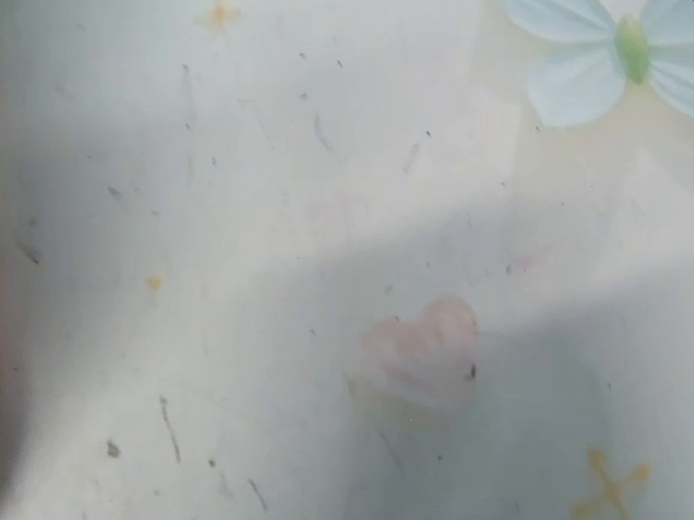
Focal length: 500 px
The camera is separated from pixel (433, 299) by 16.2 cm.
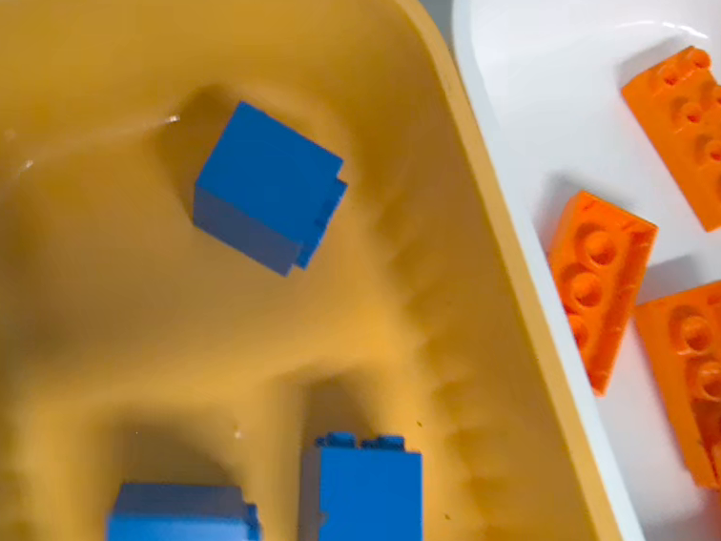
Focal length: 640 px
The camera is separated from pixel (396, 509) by 18.3 cm.
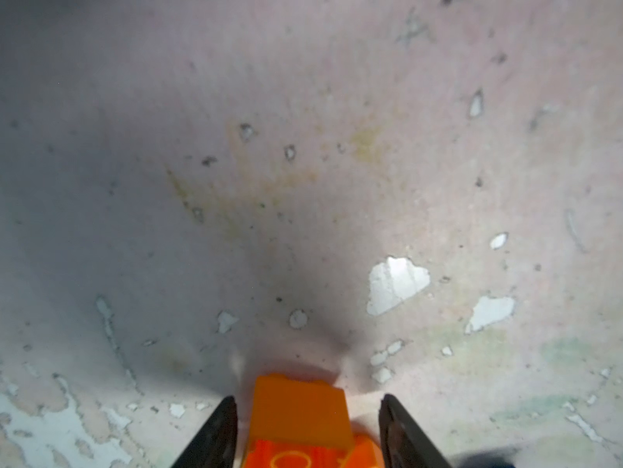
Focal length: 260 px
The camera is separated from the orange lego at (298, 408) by 8.0 cm.
